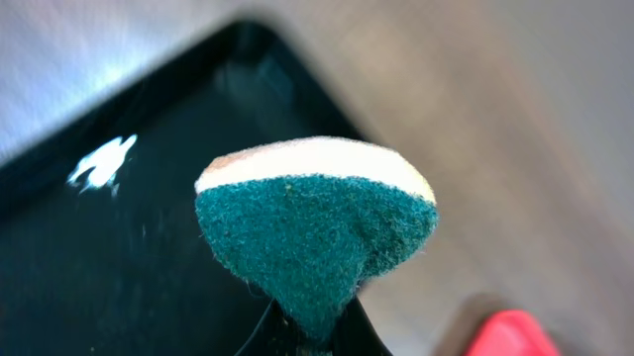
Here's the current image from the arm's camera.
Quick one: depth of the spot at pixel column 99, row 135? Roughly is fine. The camera is 19 cm from the spot at pixel column 99, row 135.
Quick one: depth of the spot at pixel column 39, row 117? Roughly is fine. The camera is 19 cm from the spot at pixel column 39, row 117.
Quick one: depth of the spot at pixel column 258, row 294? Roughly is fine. The camera is 23 cm from the spot at pixel column 258, row 294.
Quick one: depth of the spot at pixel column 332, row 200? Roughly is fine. The camera is 7 cm from the spot at pixel column 332, row 200.
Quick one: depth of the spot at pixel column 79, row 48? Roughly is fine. The camera is 20 cm from the spot at pixel column 79, row 48.
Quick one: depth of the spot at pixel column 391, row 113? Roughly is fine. The camera is 30 cm from the spot at pixel column 391, row 113.
